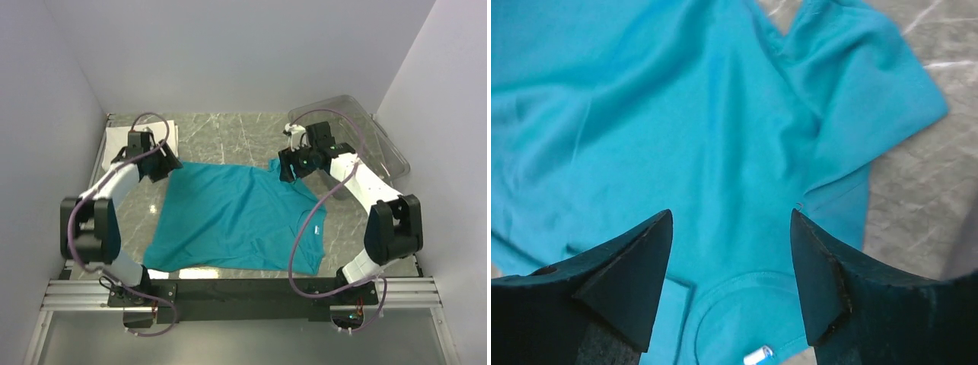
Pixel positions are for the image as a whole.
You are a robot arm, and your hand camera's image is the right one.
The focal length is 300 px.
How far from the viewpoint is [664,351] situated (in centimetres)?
32.1

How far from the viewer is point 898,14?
21.6cm

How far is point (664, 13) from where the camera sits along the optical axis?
0.794 ft

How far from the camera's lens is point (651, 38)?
0.815 feet

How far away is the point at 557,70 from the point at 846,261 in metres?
0.307

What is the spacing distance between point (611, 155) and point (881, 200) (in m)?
0.248

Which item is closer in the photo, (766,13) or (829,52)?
(829,52)

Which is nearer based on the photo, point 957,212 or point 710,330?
point 957,212

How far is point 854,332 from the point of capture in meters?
0.066

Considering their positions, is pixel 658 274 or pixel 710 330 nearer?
pixel 658 274

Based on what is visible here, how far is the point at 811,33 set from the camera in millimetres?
215

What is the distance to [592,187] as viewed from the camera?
0.299 metres

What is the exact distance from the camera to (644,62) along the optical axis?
0.825ft

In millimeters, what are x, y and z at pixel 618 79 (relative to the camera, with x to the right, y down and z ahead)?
(-106, -89, 260)

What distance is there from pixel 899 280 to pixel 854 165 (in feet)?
0.525

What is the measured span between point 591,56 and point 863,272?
0.289 metres

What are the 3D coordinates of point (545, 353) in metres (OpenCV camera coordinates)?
(-0.039, 0.035, 0.059)

